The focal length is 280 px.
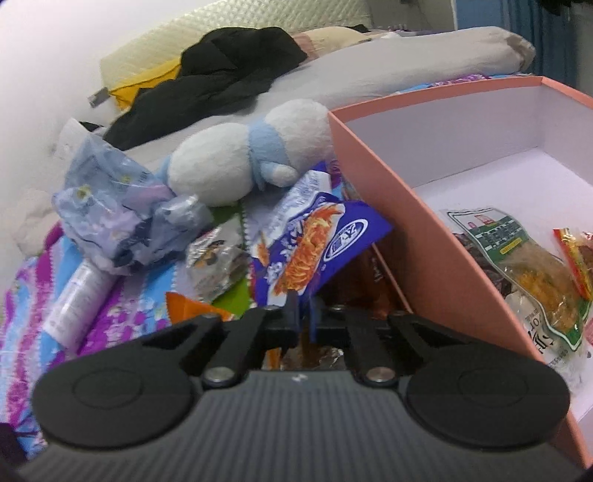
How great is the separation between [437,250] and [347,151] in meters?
0.129

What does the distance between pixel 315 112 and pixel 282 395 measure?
1.038 ft

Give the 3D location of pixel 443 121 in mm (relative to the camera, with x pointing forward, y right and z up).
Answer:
(256, 156, 118)

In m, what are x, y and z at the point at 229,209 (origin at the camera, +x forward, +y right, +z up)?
(0.353, -0.093, 0.027)

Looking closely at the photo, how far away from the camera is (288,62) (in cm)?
70.3

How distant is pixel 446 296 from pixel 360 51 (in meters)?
0.794

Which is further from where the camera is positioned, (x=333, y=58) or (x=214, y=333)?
(x=333, y=58)

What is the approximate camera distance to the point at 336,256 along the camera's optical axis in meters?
0.136

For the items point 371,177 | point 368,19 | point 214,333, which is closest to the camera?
point 214,333

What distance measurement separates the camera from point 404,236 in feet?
0.473

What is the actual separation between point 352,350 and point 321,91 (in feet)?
1.666

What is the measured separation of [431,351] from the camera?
0.202 feet

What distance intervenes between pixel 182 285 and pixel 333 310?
9.34 inches

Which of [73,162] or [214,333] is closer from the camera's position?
[214,333]

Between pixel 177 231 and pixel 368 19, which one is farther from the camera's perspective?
pixel 368 19

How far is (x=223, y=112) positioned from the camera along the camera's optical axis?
57.3 centimetres

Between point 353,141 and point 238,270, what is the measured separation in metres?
0.162

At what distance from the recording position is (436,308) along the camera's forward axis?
125 mm

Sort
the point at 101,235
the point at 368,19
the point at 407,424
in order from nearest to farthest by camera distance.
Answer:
the point at 407,424
the point at 101,235
the point at 368,19

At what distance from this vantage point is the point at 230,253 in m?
0.263

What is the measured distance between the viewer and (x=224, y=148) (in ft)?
1.003

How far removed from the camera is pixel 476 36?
601 mm

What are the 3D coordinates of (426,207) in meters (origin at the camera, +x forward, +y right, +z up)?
(0.110, 0.054, 0.010)
